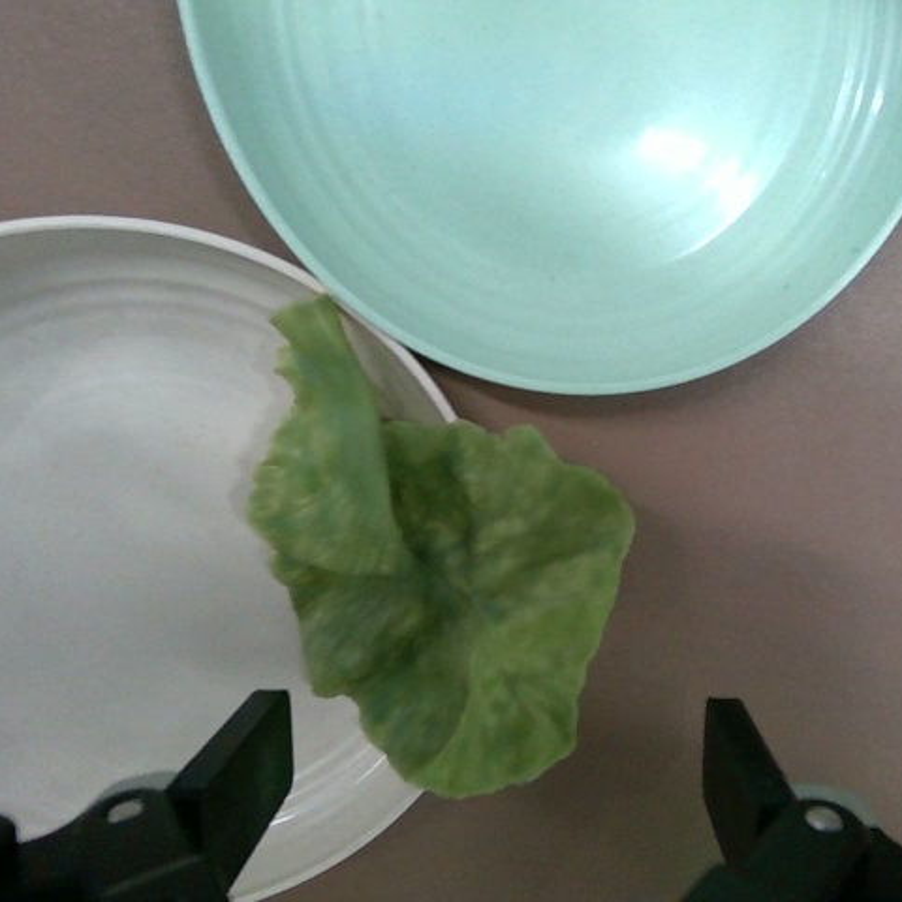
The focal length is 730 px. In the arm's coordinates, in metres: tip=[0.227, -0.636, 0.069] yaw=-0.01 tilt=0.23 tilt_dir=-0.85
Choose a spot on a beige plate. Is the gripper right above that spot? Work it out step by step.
Beige plate: at (91, 566)
Where the gripper would land: (489, 672)
Offset right in the image ≈ -0.111 m
Offset up in the image ≈ 0.021 m
Image right, in the arm's axes = (cos(yaw), sin(yaw)) = (cos(-0.01), sin(-0.01)) = (1.000, -0.010)
Image up, in the arm's axes = (-sin(yaw), cos(yaw)) = (0.010, 1.000)
Move = offset right × image right + offset up × image up = -0.111 × (1.000, -0.010) + 0.021 × (0.010, 1.000) = (-0.111, 0.022) m
Target = tip + move = (0.227, -0.636) + (-0.111, 0.022) = (0.116, -0.614) m
Distance to move = √((-0.111)² + 0.022²) = 0.113 m
Lined up (within 0.02 m)? 0.113 ≥ 0.02, so no
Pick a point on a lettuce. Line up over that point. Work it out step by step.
Lettuce: at (448, 602)
Where the gripper would land: (489, 672)
Offset right in the image ≈ -0.010 m
Offset up in the image ≈ 0.010 m
Image right, in the arm's axes = (cos(yaw), sin(yaw)) = (cos(-0.01), sin(-0.01)) = (1.000, -0.010)
Image up, in the arm's axes = (-sin(yaw), cos(yaw)) = (0.010, 1.000)
Move = offset right × image right + offset up × image up = -0.010 × (1.000, -0.010) + 0.010 × (0.010, 1.000) = (-0.010, 0.010) m
Target = tip + move = (0.227, -0.636) + (-0.010, 0.010) = (0.217, -0.626) m
Distance to move = √((-0.010)² + 0.010²) = 0.014 m
Already lined up (within 0.02 m)? 0.014 < 0.02, so yes
